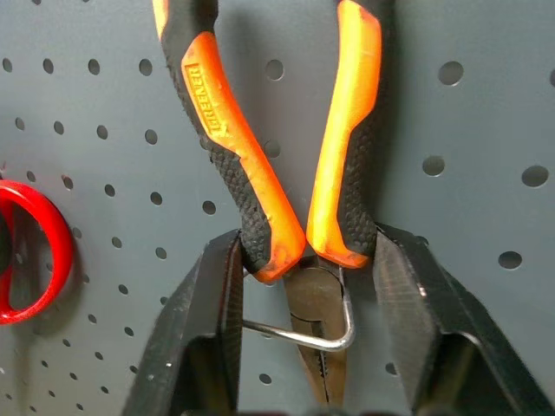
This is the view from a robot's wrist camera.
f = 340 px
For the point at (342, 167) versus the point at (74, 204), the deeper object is the point at (74, 204).
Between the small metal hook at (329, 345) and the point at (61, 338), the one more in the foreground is the small metal hook at (329, 345).
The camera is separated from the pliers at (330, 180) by 8.7cm.
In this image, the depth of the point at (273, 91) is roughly 10.7cm.
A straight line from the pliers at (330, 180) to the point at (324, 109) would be 2.8cm long.
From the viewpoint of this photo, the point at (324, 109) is 10.3cm away.
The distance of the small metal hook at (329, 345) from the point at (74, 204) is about 12.4cm.
